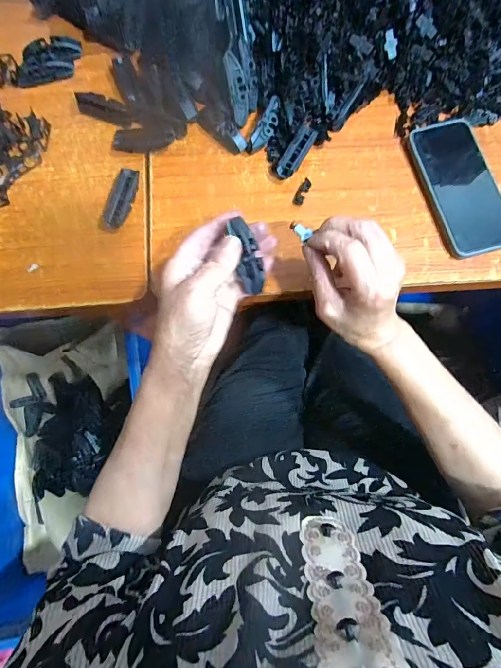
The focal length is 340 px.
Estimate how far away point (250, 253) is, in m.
0.305
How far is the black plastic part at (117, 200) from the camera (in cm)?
38.2
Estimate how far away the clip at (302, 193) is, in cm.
39.2
